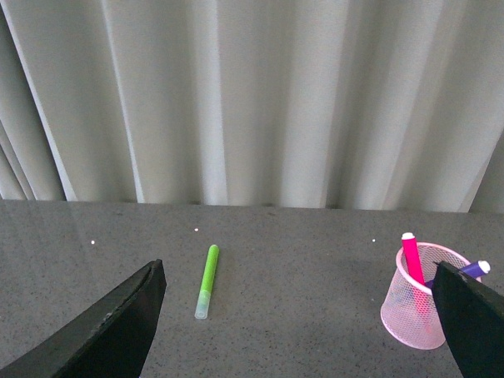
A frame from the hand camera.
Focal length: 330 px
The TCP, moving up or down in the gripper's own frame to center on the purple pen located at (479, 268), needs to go 17 centimetres down.
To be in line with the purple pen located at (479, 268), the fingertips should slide 23 centimetres right.
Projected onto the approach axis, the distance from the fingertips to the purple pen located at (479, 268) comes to 20 centimetres.
